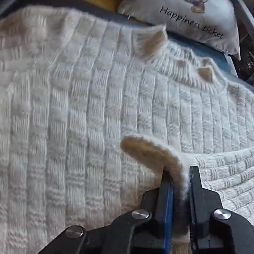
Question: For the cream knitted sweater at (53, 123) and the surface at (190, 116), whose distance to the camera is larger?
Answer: The surface at (190, 116)

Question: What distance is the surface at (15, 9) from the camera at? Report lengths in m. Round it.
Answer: 0.24 metres

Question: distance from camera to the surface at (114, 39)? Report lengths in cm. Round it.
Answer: 26 centimetres

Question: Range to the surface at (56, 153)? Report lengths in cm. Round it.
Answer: 17 centimetres

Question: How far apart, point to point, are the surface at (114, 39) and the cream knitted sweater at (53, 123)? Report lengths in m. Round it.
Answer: 0.14 metres

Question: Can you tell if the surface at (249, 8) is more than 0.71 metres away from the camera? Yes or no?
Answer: Yes

